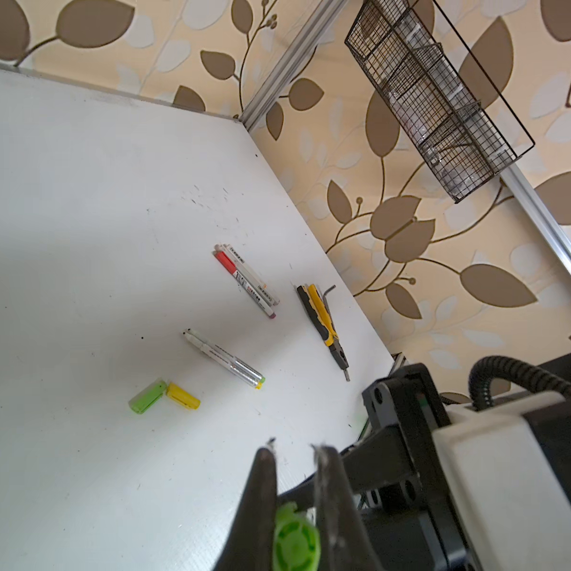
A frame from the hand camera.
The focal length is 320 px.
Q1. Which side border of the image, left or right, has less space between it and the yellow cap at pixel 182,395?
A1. left

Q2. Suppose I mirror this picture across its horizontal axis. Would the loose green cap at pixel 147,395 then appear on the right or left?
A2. left

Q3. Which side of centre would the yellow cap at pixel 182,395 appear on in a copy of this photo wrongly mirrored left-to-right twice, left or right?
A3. left

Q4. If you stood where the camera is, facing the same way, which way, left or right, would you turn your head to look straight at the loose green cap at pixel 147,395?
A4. left

